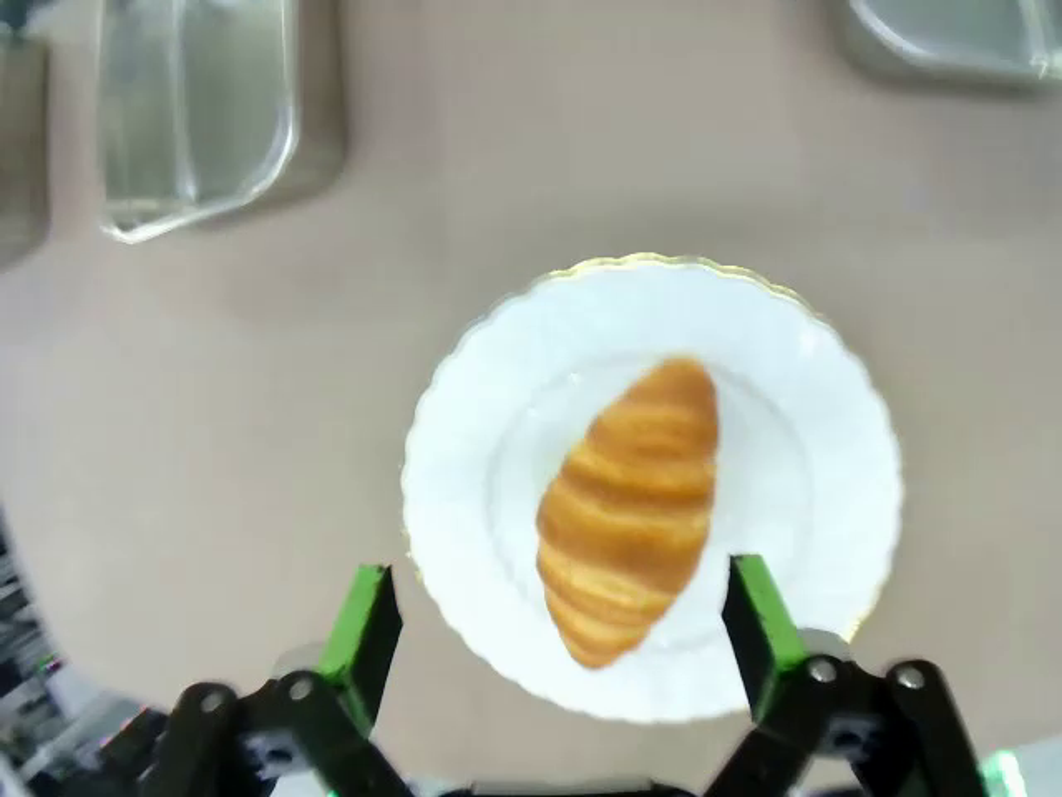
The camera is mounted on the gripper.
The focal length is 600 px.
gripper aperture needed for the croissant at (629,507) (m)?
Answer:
Something like 0.066 m.
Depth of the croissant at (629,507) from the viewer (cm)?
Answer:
It's about 21.7 cm away.
